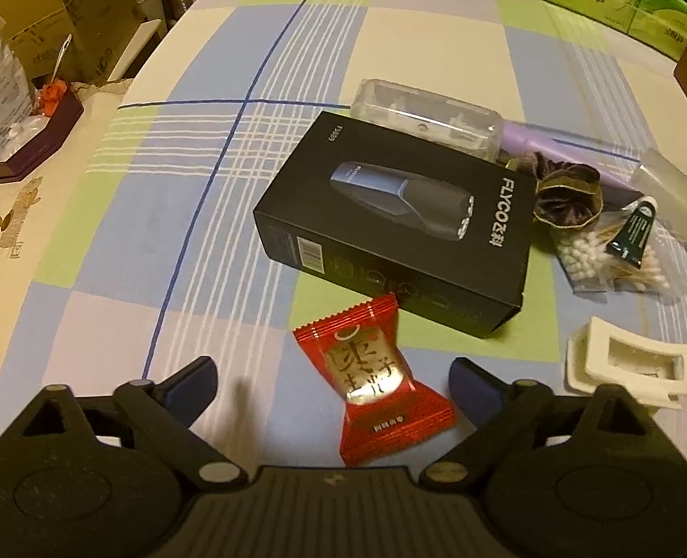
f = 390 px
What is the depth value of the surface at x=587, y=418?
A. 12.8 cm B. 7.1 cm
B. 7.1 cm

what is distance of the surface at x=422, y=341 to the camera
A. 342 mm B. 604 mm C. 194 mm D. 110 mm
C. 194 mm

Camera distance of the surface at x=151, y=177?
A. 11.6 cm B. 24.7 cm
B. 24.7 cm

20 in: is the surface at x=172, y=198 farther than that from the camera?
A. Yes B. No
B. No

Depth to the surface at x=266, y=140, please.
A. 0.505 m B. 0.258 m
B. 0.258 m

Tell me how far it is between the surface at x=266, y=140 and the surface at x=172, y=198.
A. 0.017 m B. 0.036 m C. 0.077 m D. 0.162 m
C. 0.077 m

